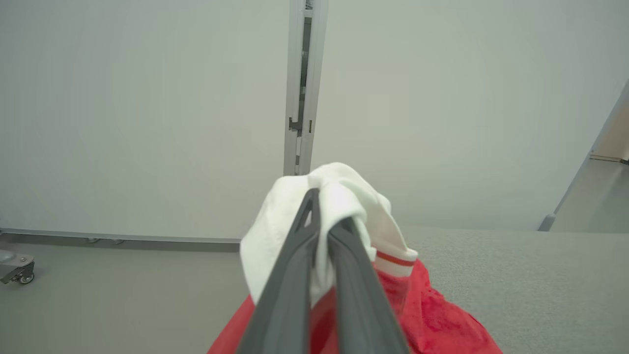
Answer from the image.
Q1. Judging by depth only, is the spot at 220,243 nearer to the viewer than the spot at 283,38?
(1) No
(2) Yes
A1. 1

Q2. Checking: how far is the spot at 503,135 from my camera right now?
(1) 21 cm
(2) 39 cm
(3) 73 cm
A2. 3

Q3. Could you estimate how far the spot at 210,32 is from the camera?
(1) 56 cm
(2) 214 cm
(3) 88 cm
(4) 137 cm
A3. 1

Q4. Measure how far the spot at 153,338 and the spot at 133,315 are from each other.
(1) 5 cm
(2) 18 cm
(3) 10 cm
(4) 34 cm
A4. 3

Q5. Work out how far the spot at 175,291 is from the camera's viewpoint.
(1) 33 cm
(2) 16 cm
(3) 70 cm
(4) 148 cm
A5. 3

